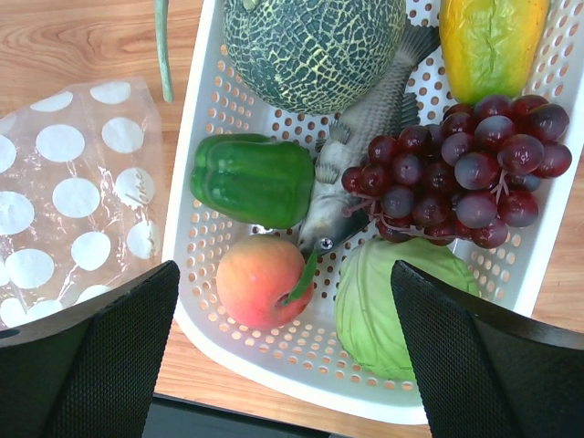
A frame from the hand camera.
What forward advance puts the fingertips level with the orange-red peach at (260, 268)? In centimetres, please. Round it.
Answer:
Roughly 5 centimeters
Is the yellow fruit at (489, 36) or the white basket at (298, 359) nearer my end effector?
Answer:
The white basket
In 3D, how far are the fingertips from the bumpy grey-green ball at (308, 55)? In centimetres, please. Round it.
Answer:
Roughly 12 centimeters
To center the gripper on the orange-red peach at (260, 268), go left or right?
Answer:
Left
